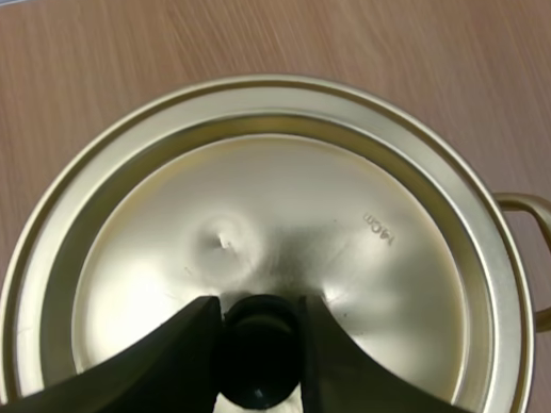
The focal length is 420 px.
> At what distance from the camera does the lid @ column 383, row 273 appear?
0.143 m.
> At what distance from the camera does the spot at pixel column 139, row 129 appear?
0.147 m.
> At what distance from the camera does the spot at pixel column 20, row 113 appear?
0.244 m.
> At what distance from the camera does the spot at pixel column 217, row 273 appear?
0.147 m.
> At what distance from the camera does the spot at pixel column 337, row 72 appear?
0.239 m.
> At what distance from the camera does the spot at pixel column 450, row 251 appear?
0.142 m.
